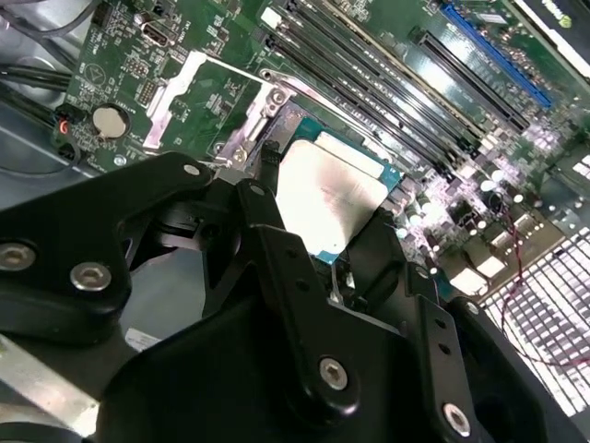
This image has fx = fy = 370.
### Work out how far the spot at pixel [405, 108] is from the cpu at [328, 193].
11.3 centimetres

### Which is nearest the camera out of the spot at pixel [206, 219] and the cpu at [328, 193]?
the spot at pixel [206, 219]

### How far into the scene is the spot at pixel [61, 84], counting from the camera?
22.9 centimetres

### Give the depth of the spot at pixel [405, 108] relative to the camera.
22.3 centimetres

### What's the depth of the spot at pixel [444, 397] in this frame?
6.9 centimetres

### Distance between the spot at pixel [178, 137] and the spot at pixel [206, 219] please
15.3 centimetres

